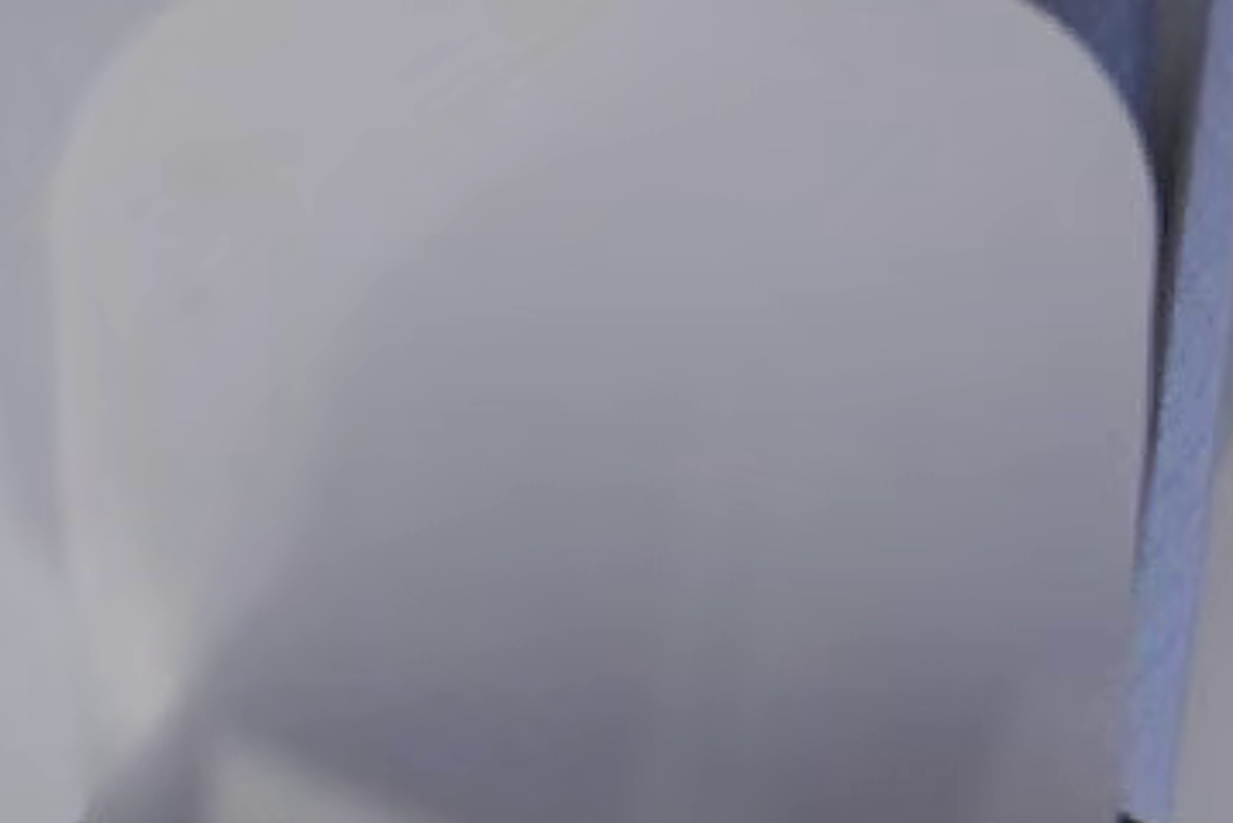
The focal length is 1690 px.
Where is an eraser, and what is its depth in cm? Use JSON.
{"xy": [607, 483], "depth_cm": 9.6}
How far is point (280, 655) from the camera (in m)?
0.098
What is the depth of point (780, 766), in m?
0.099
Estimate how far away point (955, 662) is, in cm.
9.8
